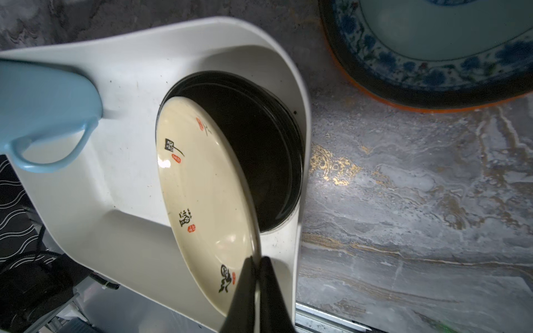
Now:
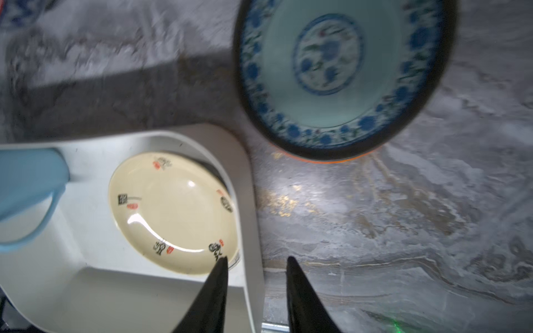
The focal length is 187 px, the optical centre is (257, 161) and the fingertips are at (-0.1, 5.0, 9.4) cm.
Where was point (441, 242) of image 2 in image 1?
out of view
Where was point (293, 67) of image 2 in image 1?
out of view
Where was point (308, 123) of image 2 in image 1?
[410, 53]
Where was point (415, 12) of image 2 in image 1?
out of view
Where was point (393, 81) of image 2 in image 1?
out of view
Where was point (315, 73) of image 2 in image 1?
out of view
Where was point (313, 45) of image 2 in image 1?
out of view
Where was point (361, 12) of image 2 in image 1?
out of view
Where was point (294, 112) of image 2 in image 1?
[395, 34]
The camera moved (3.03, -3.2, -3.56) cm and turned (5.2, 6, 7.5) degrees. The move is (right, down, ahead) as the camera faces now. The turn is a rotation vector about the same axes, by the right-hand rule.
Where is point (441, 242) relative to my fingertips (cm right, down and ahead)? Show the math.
Match in image 1: out of view, so can't triangulate
Estimated depth ≈ 18.4 cm
Right of the camera ≈ 18.2 cm
Down from the camera ≈ 7.4 cm
Offset = (right, down, depth) − fingertips = (18.2, 7.4, 18.4) − (-0.1, 5.0, 9.4) = (18.3, 2.4, 9.0) cm
If I closed now, would that point be between the fingertips? no
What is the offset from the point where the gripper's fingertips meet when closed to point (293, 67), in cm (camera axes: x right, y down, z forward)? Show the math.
Match in image 1: out of view, so can't triangulate
Estimated depth ≈ 16.1 cm
Right of the camera ≈ 3.1 cm
Down from the camera ≈ -7.6 cm
Offset = (right, down, depth) − fingertips = (3.1, -7.6, 16.1) − (-0.1, 5.0, 9.4) = (3.2, -12.6, 6.7) cm
If I closed now, would that point be between the fingertips? no
